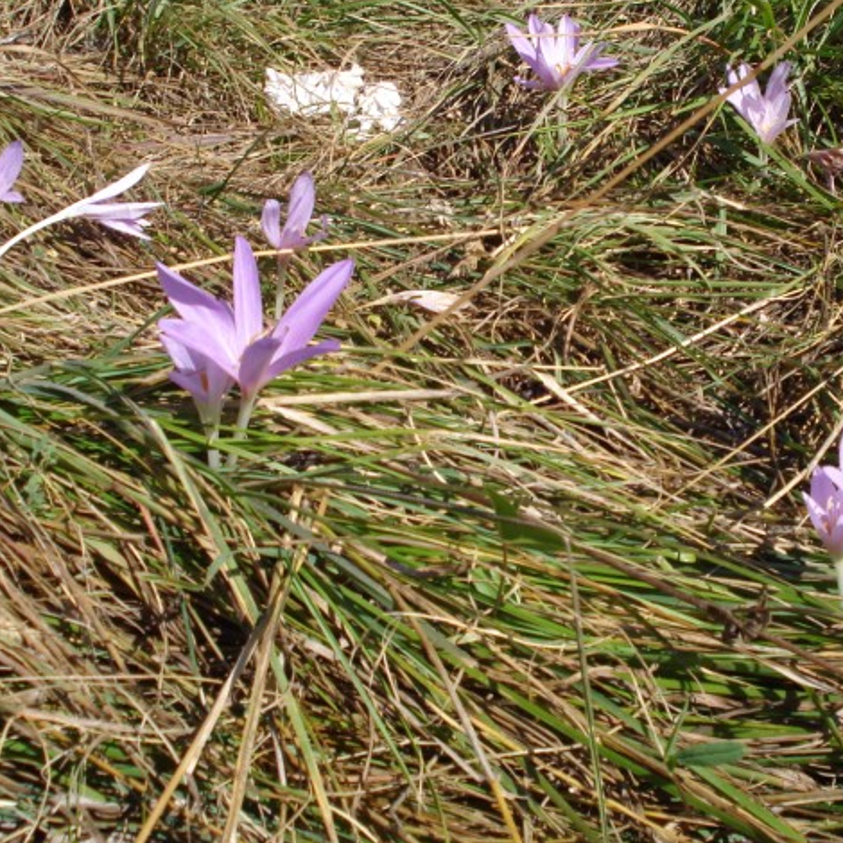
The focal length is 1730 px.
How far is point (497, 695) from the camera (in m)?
0.554
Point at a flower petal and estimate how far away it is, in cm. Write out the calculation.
Location: (246, 295)
Edge pixels: (241, 235), (241, 382)
Size in the image = 382 - 235 = 147 px
Real size: about 4.8 cm
Depth = focal length * real size / size in the image = 1730 * 4.8 / 147 = 56.5 cm
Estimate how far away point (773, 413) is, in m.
0.704
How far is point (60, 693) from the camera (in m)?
0.526
